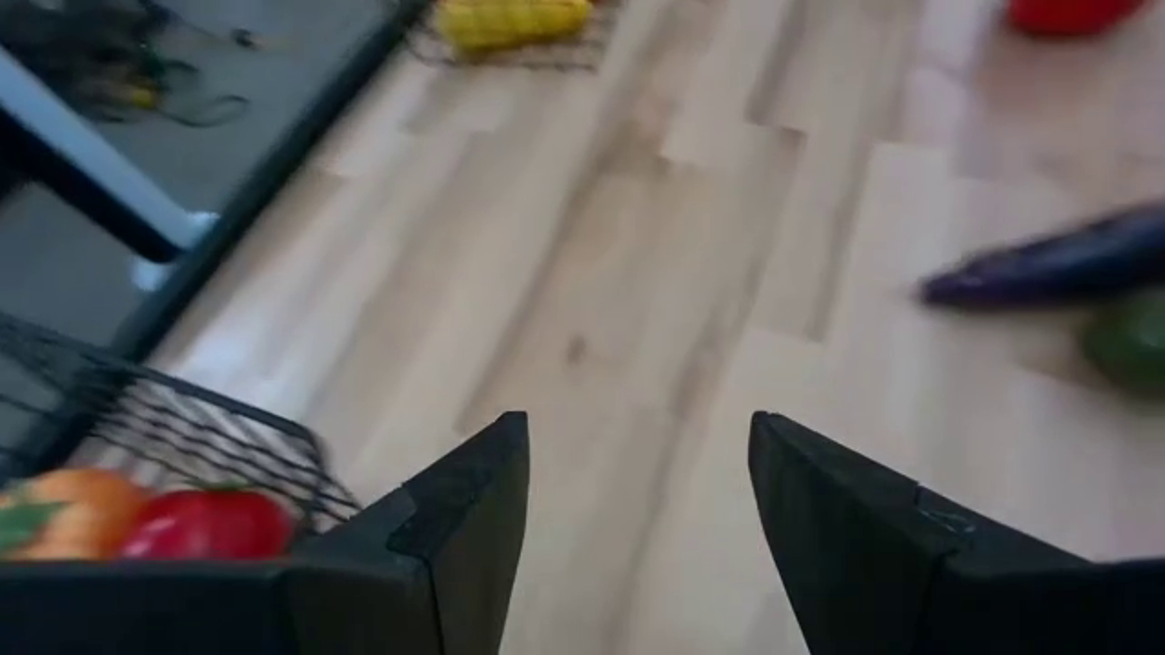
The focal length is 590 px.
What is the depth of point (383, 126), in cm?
47.2
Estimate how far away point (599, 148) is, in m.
0.416
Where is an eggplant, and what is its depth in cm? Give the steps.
Position in the image: (1094, 262)
Edge pixels: (1039, 238), (1058, 302)
Apparent size = sqrt((1058 - 1039)^2 + (302 - 238)^2) = 67 px
Real size ≈ 3.3 cm
Depth = focal length * real size / apparent size = 590 * 3.3 / 67 = 29.1 cm
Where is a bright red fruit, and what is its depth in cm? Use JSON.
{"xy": [201, 524], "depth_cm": 25.3}
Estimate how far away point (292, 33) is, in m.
2.227
